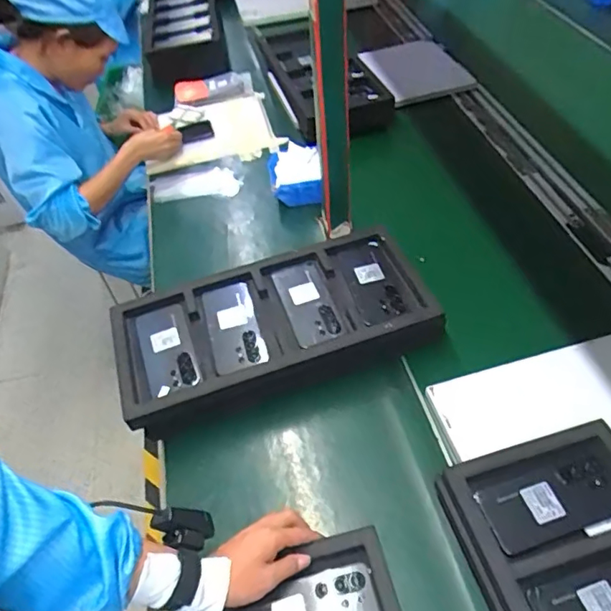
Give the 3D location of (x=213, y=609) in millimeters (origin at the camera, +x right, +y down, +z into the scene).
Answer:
(-99, 325, 558)

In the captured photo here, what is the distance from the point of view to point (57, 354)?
1.97 meters

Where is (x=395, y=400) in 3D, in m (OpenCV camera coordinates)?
(0.136, 0.144, 0.789)

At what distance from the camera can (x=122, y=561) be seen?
489 mm

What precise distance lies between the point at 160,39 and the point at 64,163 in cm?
70.1

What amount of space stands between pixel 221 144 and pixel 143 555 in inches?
41.71

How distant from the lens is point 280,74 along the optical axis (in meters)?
1.45

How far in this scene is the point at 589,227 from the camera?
3.288ft

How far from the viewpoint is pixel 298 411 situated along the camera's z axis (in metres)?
0.81

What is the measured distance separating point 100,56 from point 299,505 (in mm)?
1095

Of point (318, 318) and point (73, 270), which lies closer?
point (318, 318)

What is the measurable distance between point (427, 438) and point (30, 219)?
36.66 inches

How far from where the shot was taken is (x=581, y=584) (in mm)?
557

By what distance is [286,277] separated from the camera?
2.869ft

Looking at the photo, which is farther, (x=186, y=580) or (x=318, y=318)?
(x=318, y=318)

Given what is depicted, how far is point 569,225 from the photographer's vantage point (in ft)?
3.27

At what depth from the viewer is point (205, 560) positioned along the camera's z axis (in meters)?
0.57

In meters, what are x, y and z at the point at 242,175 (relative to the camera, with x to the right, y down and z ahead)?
(-0.152, -0.313, 1.251)

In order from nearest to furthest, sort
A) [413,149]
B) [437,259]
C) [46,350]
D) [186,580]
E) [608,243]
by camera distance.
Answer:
[186,580] < [608,243] < [413,149] < [437,259] < [46,350]

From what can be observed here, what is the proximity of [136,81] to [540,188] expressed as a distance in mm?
1619

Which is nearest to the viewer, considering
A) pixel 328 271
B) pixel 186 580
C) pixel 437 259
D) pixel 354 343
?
pixel 186 580

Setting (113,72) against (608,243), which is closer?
(608,243)

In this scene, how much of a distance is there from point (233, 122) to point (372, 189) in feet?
1.41
